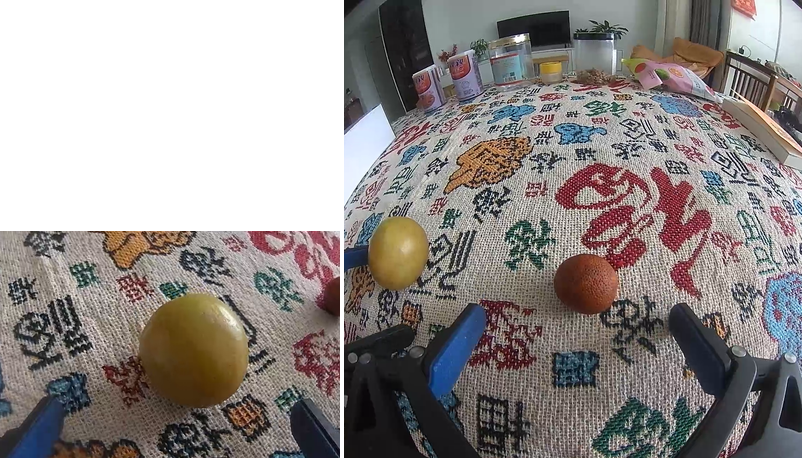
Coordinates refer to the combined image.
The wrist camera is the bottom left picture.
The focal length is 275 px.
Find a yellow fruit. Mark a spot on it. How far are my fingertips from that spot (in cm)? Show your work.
Where the fingertips would meet: pixel (175, 393), depth ≈ 13.1 cm
Yellow fruit: pixel (193, 350), depth ≈ 10.9 cm
Forward = object depth - fingertip depth = 10.9 - 13.1 = -2.2 cm
Right of the fingertips ≈ 0.7 cm
Down from the fingertips ≈ -2.3 cm
Distance = √(forward² + right² + down²) = √((-2.2)² + 0.7² + (-2.3)²) = 3.3 cm
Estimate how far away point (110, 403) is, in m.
0.130
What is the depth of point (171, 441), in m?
0.125
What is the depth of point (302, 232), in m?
0.254
